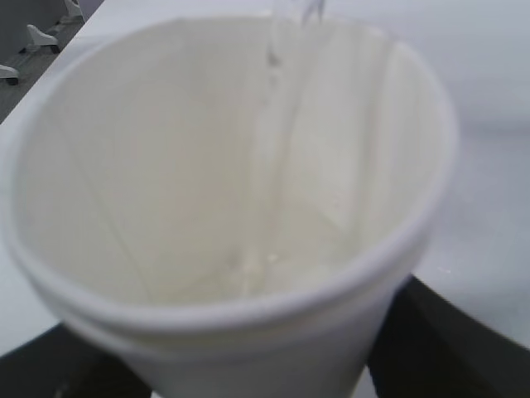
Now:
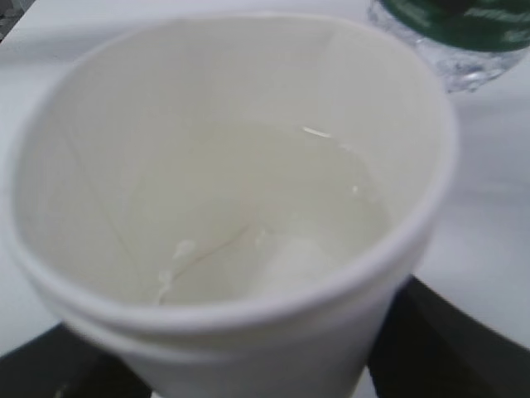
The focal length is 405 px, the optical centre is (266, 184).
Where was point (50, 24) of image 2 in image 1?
[112, 33]
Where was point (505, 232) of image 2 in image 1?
out of view
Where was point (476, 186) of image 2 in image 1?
out of view
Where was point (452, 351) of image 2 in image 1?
on the gripper
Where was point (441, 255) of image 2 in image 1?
out of view
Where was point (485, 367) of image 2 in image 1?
on the gripper
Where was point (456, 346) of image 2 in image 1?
on the gripper
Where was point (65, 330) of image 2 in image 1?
on the gripper
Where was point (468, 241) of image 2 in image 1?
out of view
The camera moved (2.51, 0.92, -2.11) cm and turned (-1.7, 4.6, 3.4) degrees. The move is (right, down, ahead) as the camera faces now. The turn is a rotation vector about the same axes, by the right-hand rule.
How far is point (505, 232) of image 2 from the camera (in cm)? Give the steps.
In image 1: out of view, so can't triangulate
Estimated depth ≈ 21.0 cm
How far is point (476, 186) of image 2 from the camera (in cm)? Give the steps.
In image 1: out of view, so can't triangulate
Estimated depth ≈ 23.7 cm
